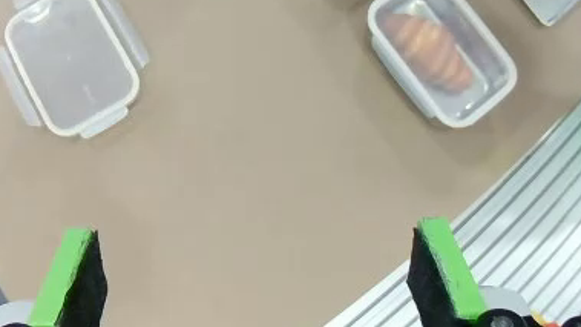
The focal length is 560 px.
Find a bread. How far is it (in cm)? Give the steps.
Location: (426, 45)
Opposite edges: (401, 14), (462, 89)
Apparent span = sqrt((462 - 401)^2 + (89 - 14)^2) = 97 px
True span: about 12.9 cm
Distance from the camera = focal length * true span / apparent span = 560 * 12.9 / 97 = 74.5 cm
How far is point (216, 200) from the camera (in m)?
0.646
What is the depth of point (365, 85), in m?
0.701
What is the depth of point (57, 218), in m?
0.627
